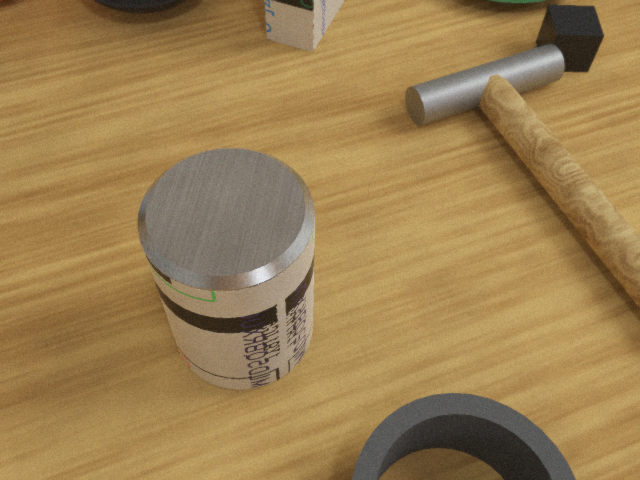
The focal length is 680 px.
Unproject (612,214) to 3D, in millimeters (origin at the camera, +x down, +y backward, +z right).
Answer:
(-15, -390, 168)

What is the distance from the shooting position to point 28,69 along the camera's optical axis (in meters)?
0.485

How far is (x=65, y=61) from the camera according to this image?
1.609ft

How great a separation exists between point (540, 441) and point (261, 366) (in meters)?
0.131

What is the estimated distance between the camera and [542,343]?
1.217ft

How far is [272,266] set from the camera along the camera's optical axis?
268 mm

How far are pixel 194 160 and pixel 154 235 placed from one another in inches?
1.64

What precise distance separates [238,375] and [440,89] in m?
0.232

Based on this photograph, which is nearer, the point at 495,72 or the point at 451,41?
the point at 495,72

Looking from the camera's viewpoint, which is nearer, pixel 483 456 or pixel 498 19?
pixel 483 456

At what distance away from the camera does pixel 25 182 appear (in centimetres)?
42.7

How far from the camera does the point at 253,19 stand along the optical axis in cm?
52.1

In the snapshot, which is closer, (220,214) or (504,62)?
(220,214)

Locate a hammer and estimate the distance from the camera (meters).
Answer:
(536, 147), 0.421 meters

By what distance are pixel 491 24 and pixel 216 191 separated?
0.328m

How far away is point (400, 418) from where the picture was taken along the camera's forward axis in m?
0.296

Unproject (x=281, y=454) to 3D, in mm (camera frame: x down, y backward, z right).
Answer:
(106, -334, -19)

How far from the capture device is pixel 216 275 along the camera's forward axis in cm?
26.3
